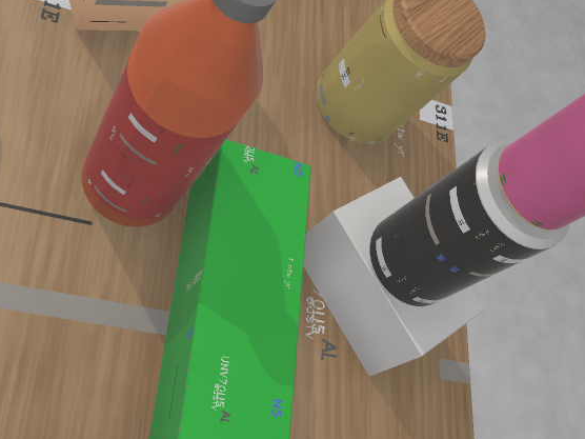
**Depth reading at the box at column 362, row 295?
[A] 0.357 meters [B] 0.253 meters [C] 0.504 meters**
[C]

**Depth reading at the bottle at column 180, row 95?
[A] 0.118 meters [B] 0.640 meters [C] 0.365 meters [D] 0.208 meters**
[C]

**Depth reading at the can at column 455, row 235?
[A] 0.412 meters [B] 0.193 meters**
[A]

